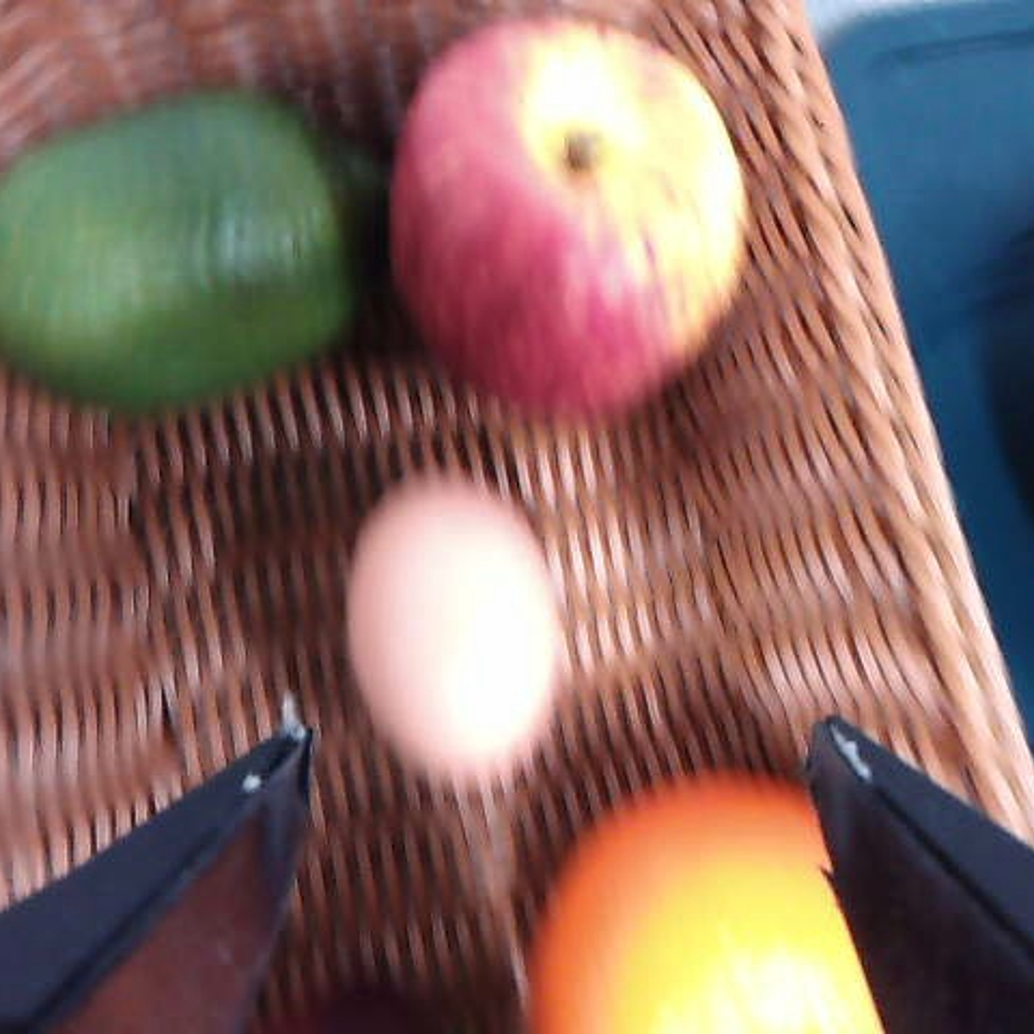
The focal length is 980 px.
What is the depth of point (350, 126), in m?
0.232
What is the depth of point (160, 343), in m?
0.185
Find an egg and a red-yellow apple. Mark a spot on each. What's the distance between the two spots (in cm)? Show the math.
Egg: at (455, 640), depth ≈ 18.9 cm
Red-yellow apple: at (571, 199), depth ≈ 17.2 cm
Gap across the image ≈ 8.3 cm
Depth gap = 18.9 − 17.2 = 1.7 cm
Total distance = √(gap across the image² + depth gap²) = √(8.3² + 1.7²) = 8.5 cm
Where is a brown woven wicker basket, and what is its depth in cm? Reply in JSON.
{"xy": [98, 597], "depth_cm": 20.4}
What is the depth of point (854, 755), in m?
0.116
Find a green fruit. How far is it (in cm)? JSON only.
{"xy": [173, 248], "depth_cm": 17.9}
